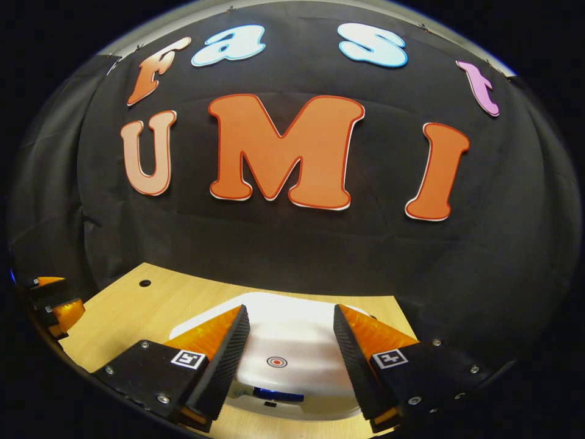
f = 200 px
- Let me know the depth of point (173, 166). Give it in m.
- 0.461 m
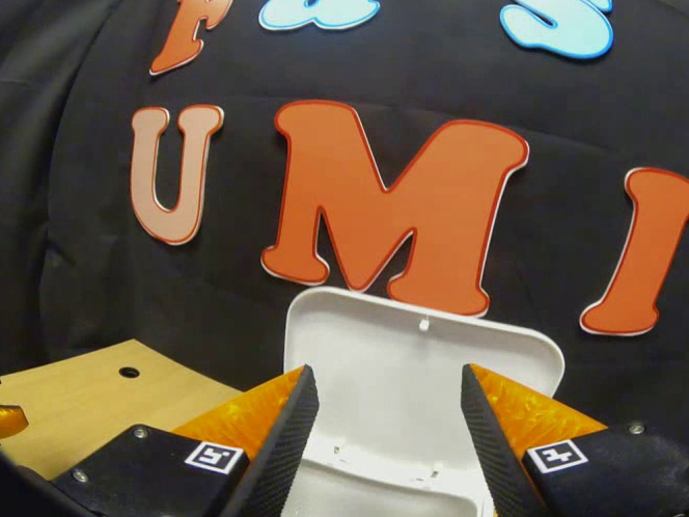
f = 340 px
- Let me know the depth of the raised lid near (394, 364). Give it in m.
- 0.200 m
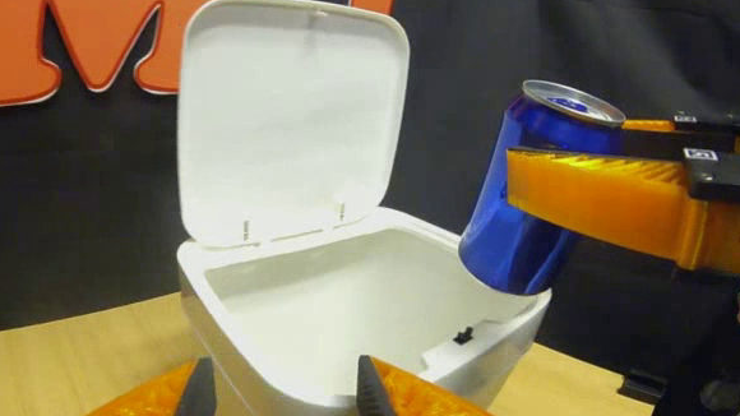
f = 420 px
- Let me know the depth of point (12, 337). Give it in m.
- 0.392 m
